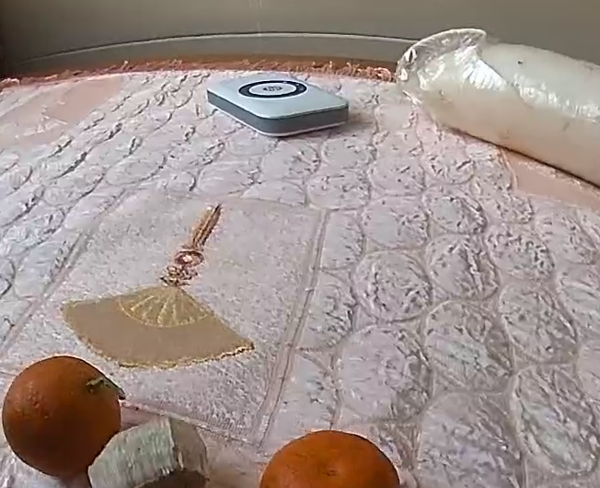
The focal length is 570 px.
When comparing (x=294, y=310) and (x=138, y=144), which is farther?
(x=138, y=144)

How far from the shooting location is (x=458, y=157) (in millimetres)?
308

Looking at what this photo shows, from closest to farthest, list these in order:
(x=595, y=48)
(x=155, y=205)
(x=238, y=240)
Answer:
(x=238, y=240) < (x=155, y=205) < (x=595, y=48)

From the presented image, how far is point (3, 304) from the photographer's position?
0.209 meters

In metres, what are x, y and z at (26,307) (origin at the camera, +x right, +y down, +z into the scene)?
(-0.107, 0.020, 0.205)

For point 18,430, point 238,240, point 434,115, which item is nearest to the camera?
point 18,430

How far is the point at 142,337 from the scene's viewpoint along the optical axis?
0.187 m

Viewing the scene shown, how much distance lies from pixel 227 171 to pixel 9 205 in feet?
0.387

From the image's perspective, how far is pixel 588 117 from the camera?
26.8 centimetres

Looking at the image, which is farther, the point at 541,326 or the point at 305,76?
the point at 305,76

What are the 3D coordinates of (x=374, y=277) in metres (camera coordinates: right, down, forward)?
(0.028, 0.012, 0.213)

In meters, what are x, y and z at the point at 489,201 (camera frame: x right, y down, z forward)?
(0.092, -0.026, 0.271)

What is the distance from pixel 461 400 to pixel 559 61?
0.221 m

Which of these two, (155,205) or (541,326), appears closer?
(541,326)

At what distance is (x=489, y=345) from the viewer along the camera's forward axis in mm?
183

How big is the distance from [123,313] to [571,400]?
0.157 m

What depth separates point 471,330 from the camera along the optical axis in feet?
0.627

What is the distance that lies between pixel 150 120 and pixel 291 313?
229mm

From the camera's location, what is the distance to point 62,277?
0.221 m

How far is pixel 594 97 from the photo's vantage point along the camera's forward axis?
26.6 centimetres

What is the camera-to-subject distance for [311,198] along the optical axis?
269 millimetres

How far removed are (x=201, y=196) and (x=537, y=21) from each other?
19.83 inches

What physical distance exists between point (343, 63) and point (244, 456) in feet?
1.376
